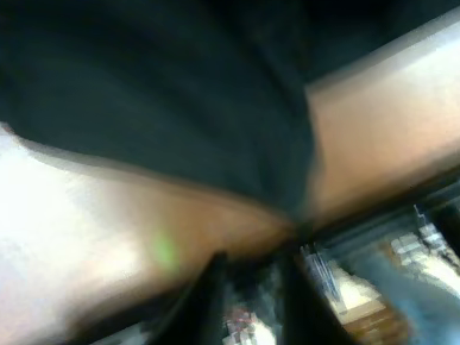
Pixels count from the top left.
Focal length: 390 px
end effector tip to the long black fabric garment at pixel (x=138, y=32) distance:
11 cm.
